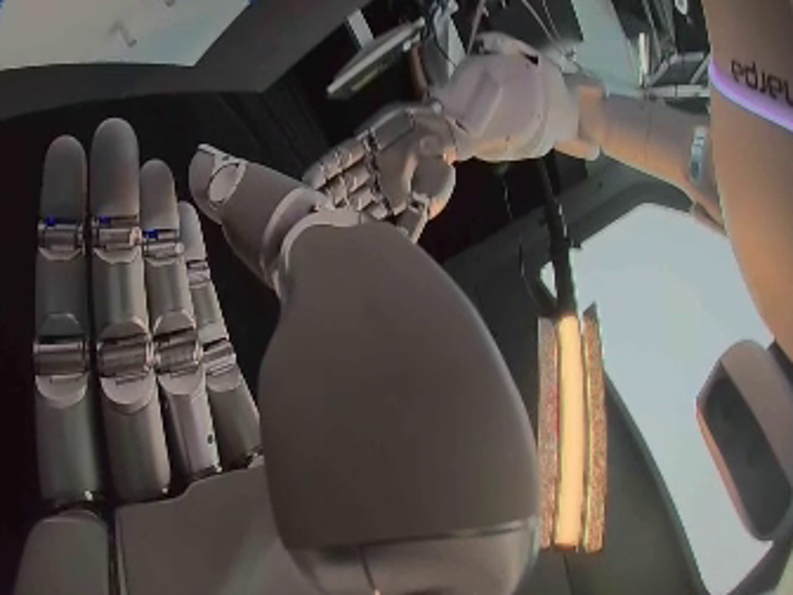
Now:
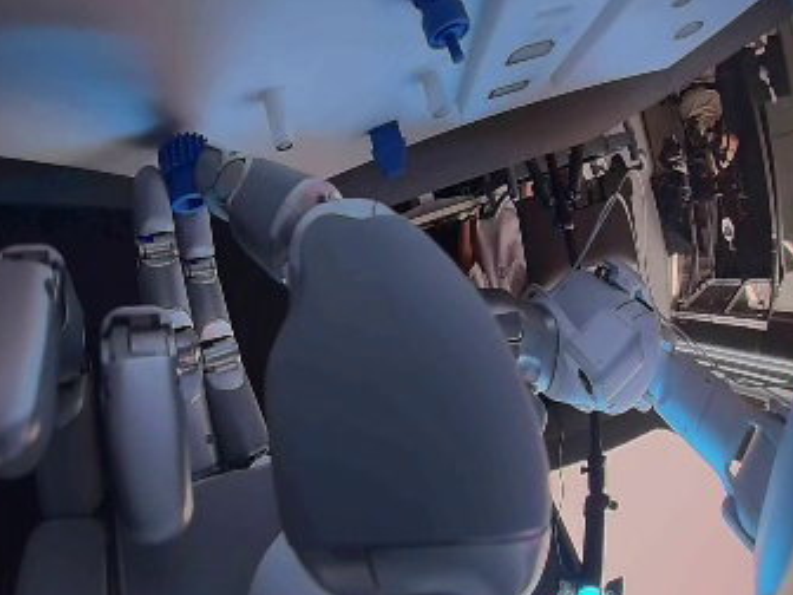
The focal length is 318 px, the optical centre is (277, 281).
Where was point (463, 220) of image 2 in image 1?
[409, 51]
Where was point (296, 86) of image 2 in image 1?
out of view
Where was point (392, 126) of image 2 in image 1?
out of view
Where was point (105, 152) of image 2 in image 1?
[85, 45]
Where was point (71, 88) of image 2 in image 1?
[70, 13]
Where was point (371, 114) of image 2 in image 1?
out of view
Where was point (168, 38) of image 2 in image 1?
out of view
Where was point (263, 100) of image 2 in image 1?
out of view
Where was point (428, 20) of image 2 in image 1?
out of view
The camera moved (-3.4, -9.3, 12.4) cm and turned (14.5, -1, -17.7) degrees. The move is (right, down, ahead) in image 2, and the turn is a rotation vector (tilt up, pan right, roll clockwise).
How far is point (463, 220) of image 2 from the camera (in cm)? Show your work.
Match in image 1: (409, 51)
Lens distortion: too large to triangulate
Depth ≈ 150.1 cm
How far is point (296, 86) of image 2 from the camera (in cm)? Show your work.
Match in image 1: out of view, so can't triangulate
Depth ≈ 11.6 cm
